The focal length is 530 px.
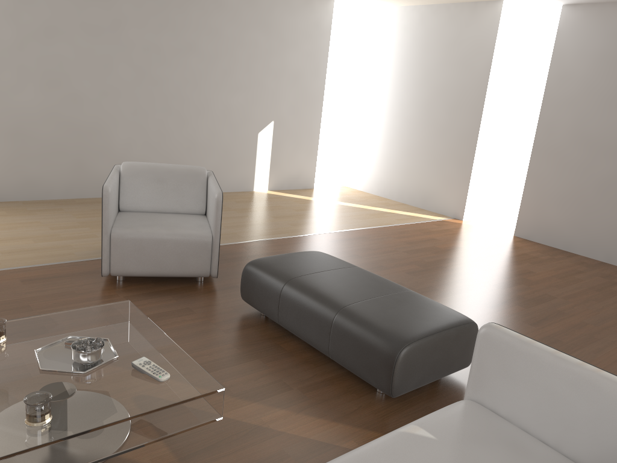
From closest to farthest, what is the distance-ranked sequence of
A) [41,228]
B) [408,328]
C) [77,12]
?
[408,328] → [41,228] → [77,12]

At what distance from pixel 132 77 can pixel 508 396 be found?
520cm

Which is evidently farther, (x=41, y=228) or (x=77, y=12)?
(x=77, y=12)

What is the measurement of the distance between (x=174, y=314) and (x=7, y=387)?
4.61 ft

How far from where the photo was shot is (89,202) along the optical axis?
5.58 metres

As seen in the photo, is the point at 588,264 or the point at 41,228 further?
the point at 588,264

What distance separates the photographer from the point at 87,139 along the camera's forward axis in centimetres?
561

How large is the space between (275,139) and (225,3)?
1782 mm

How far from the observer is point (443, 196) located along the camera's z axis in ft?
22.7

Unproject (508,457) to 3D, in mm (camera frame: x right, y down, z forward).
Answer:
(600, 676, 1600)

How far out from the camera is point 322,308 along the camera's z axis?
2.74 m

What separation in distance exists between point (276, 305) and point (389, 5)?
563 centimetres

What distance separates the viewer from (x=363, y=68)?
7808mm

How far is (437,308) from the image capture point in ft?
9.16

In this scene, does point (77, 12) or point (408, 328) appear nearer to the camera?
point (408, 328)

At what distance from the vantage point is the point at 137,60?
572cm

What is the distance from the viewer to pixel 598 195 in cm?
546

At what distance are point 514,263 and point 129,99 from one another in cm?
432

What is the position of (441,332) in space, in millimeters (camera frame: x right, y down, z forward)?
(639, 483, 2559)

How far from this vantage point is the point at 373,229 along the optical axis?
5754mm

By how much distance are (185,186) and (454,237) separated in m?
3.12

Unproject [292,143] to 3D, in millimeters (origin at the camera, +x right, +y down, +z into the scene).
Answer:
(-219, -1213, 7342)

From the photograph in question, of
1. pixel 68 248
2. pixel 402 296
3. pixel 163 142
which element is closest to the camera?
pixel 402 296
